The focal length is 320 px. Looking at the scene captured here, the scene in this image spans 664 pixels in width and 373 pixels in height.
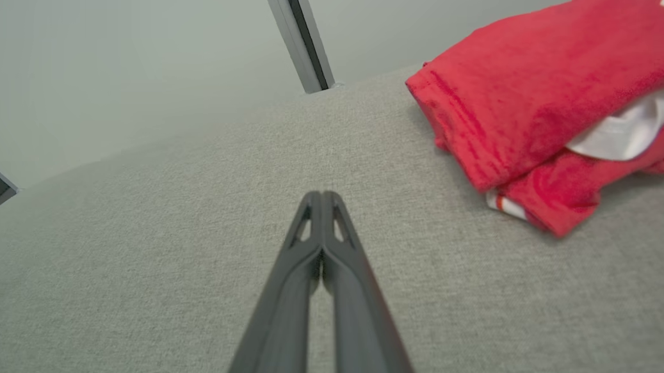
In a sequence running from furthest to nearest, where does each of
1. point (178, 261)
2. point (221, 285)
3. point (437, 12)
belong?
point (437, 12) → point (178, 261) → point (221, 285)

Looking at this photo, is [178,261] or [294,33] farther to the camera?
[294,33]

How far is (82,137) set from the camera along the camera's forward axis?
31.80 inches

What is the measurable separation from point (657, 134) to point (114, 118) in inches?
37.06

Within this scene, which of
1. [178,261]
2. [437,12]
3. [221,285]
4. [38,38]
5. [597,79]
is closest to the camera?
[597,79]

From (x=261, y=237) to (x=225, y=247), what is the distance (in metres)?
0.027

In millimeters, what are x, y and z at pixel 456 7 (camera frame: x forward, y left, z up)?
(570, -229, 329)

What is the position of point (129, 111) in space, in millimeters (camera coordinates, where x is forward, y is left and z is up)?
(746, 495, 184)

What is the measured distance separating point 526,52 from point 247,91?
61.4cm

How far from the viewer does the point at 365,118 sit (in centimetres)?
28.6

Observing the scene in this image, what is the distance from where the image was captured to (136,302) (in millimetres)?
202

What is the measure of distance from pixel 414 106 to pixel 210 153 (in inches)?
8.47

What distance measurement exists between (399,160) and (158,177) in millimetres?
258

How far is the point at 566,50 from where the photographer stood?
0.163 metres

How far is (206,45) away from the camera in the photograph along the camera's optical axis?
635mm

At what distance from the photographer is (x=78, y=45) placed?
64.4cm

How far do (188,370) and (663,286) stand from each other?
0.216m

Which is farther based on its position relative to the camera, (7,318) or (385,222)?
(7,318)

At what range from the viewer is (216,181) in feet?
0.922

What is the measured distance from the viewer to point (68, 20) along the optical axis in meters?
0.610

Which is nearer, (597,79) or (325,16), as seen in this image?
(597,79)

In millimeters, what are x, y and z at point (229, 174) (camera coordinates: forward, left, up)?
(284, 94, 11)

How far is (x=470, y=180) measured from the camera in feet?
0.530
